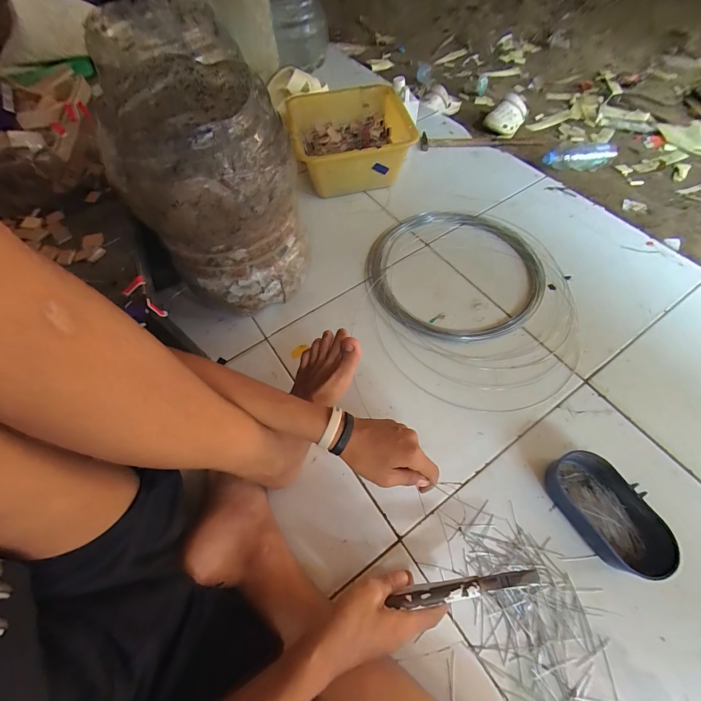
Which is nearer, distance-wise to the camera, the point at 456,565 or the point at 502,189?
the point at 456,565

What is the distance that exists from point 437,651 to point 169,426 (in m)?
0.418

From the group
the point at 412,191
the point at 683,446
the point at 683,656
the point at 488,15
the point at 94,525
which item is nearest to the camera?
the point at 94,525

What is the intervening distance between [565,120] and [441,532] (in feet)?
4.783

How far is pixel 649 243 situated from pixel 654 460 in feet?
1.549

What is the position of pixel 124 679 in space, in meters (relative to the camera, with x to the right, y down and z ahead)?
(-0.189, 0.275, 0.267)

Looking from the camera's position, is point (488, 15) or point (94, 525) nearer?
point (94, 525)

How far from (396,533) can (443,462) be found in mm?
121

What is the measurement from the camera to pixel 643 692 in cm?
36.3

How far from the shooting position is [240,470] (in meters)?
0.355

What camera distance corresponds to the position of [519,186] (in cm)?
76.1

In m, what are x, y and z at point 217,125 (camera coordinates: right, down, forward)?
(-0.144, -0.243, 0.344)

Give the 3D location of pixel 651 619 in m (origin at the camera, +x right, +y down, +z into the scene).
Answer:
(0.369, 0.330, 0.391)

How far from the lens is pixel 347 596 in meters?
0.322

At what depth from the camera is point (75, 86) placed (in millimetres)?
526

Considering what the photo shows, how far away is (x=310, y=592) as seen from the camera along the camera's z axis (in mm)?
393

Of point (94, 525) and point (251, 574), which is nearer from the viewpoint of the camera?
point (94, 525)

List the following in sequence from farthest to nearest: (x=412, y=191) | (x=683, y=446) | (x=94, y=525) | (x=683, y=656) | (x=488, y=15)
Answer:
(x=488, y=15) → (x=412, y=191) → (x=683, y=446) → (x=683, y=656) → (x=94, y=525)

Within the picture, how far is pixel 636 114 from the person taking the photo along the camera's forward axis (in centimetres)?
113.3

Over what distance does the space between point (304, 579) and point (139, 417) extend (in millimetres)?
313

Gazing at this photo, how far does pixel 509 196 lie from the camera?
75.6 centimetres

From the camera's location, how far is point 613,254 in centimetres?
66.4

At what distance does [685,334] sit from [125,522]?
34.80 inches
